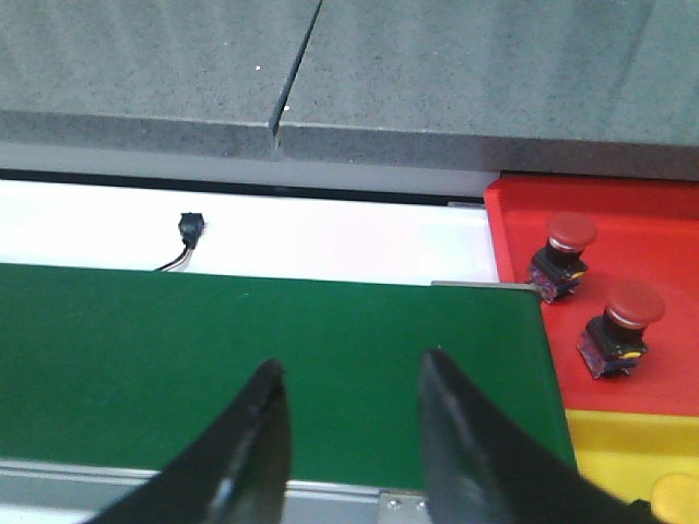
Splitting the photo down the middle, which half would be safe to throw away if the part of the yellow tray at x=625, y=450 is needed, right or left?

left

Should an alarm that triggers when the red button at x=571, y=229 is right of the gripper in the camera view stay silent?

no

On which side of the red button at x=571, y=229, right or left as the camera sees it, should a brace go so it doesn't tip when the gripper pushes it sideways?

right

